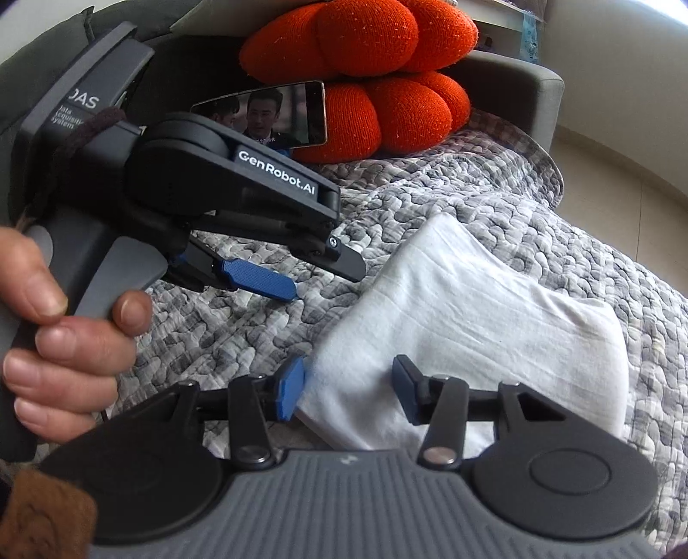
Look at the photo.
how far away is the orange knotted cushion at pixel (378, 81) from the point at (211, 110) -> approx. 229 mm
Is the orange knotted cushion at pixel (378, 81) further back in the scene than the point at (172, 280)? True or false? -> true
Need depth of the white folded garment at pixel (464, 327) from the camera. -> approx. 177 mm
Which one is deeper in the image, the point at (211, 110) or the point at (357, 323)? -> the point at (211, 110)
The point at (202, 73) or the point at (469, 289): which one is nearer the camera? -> the point at (469, 289)
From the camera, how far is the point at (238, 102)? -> approx. 313 mm
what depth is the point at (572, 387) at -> approx. 142 mm
